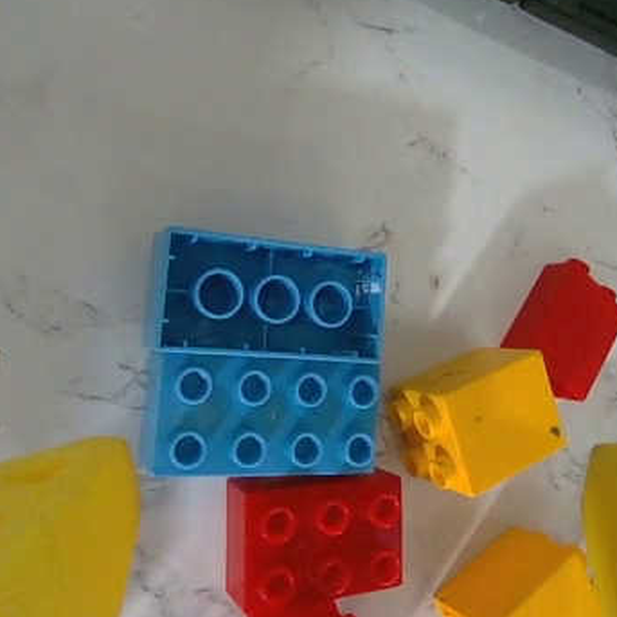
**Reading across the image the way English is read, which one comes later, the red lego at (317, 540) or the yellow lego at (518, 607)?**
the yellow lego

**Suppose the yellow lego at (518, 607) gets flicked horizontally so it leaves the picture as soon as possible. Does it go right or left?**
right

